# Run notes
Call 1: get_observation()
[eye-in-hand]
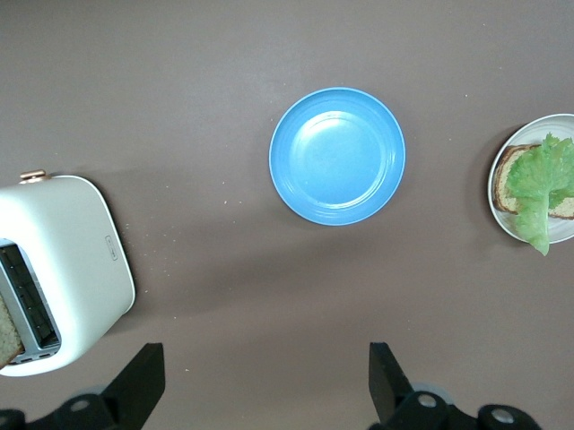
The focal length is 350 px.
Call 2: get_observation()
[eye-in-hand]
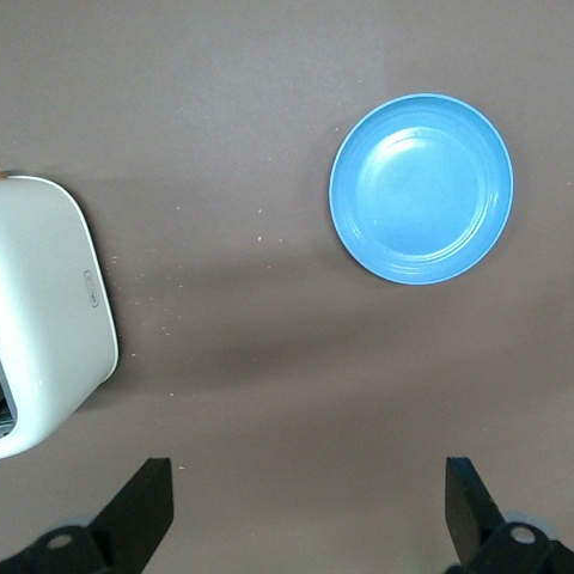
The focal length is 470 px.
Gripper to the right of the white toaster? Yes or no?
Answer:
Yes
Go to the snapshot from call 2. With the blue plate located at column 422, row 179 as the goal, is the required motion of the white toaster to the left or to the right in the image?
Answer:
Right
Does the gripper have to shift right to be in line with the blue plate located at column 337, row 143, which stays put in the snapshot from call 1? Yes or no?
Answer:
Yes
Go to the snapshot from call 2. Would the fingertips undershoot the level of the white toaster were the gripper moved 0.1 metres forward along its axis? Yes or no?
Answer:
Yes
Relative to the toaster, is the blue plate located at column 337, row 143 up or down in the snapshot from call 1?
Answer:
Up
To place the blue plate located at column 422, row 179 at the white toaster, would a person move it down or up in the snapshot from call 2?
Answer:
Down
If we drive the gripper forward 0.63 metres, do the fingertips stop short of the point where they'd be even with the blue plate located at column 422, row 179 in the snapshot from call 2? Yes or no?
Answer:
No
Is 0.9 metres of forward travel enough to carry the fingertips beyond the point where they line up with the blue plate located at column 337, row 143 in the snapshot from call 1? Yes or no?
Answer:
Yes
